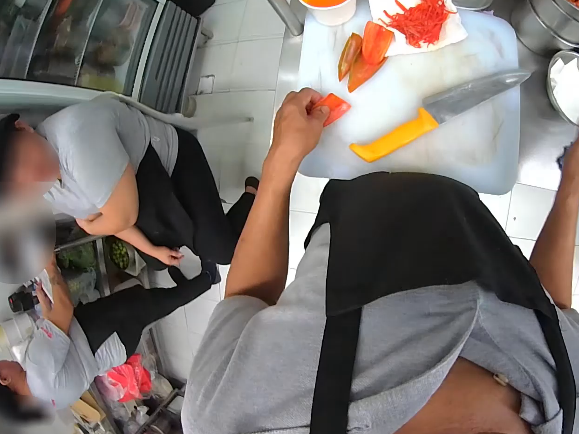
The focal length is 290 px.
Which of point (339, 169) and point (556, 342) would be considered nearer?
point (556, 342)

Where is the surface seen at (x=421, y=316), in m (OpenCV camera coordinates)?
(0.087, 0.069, 0.171)

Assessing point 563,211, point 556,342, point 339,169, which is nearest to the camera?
point 556,342

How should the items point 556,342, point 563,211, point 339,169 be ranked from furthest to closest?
point 339,169
point 563,211
point 556,342

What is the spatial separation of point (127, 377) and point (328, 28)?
66.86 inches

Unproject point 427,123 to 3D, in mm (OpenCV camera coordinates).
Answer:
(207, -147, 386)

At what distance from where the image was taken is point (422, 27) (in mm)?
362

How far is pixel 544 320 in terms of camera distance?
14.2 centimetres

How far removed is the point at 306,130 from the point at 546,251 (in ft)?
1.298

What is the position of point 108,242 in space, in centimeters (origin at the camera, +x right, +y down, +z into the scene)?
(-112.9, 14.3, 150.3)

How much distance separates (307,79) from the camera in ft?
1.470

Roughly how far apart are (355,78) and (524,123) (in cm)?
32.4

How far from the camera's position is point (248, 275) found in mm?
379

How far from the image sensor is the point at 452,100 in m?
0.380

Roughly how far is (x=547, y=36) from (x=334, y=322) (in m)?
0.598

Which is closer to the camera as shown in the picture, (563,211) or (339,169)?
(563,211)

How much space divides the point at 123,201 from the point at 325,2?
640 mm

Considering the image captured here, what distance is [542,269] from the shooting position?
0.289 metres

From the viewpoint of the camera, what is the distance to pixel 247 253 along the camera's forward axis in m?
0.389

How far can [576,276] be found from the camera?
968 millimetres

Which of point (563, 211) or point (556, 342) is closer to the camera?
point (556, 342)

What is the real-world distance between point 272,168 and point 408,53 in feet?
0.967

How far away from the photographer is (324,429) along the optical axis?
0.422ft
